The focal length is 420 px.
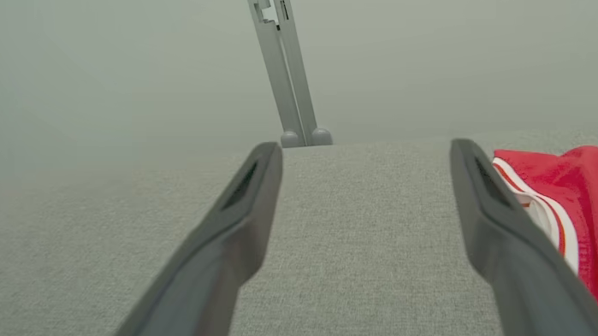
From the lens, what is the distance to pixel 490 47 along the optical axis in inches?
27.73

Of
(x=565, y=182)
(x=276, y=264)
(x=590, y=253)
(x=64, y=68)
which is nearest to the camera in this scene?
(x=590, y=253)

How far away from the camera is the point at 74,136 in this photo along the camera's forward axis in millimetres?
1029

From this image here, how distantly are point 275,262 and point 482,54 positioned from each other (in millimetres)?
577

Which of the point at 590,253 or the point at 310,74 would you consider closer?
the point at 590,253

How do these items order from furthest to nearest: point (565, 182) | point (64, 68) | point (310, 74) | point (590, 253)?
point (64, 68), point (310, 74), point (565, 182), point (590, 253)

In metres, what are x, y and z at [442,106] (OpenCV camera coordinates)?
(0.278, -0.118, 0.784)

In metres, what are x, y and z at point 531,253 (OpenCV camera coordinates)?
(0.041, 0.015, 0.071)

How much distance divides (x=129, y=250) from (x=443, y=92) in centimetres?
59.7

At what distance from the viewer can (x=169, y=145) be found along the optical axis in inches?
38.69

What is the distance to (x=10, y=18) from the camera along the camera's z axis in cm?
90.5

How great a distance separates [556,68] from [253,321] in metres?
0.69

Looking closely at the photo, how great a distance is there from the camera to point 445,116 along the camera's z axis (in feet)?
2.60

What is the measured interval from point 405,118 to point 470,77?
0.488 feet

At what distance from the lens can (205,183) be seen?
0.49 meters

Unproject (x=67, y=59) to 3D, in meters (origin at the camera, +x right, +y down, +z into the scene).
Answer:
(-0.489, -0.232, 0.926)

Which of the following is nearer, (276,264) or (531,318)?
(531,318)

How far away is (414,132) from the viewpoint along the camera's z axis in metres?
0.83

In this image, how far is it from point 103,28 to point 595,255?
3.005ft

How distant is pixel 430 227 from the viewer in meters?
0.34

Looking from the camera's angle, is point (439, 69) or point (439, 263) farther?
point (439, 69)

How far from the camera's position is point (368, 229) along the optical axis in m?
0.36

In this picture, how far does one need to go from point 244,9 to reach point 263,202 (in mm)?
756
